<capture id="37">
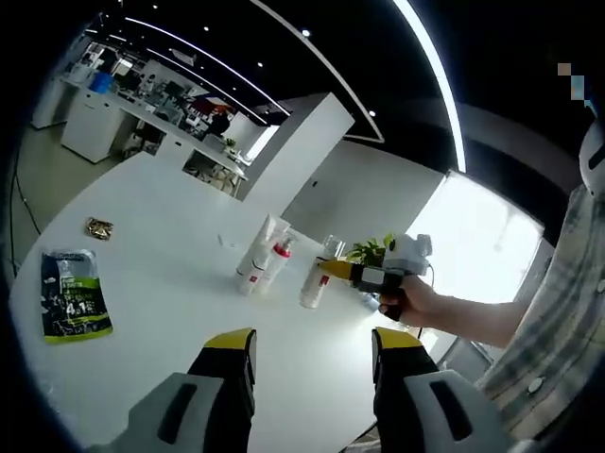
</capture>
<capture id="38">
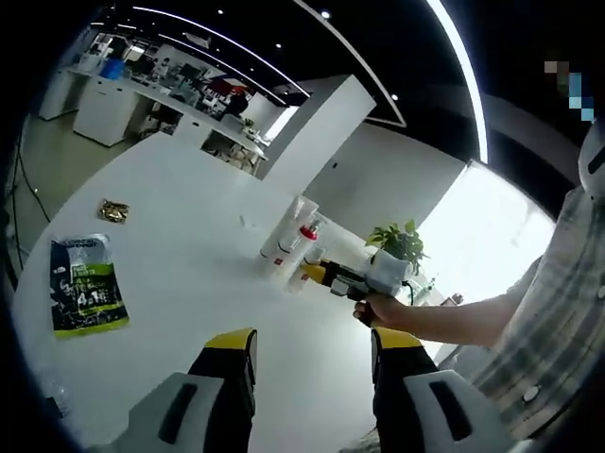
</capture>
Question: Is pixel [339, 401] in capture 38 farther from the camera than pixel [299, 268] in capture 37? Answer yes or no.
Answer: No

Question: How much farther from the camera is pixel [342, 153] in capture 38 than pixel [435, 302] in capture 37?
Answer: 329 centimetres

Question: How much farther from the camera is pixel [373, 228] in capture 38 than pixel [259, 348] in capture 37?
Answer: 250 centimetres

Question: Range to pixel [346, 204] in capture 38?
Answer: Roughly 320 centimetres

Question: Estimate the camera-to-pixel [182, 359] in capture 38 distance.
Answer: Roughly 16 centimetres

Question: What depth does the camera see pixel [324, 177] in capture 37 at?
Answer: Roughly 367 centimetres

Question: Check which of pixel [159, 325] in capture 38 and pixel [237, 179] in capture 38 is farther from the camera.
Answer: Pixel [237, 179] in capture 38

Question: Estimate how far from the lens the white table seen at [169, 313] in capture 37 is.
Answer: Roughly 23 centimetres

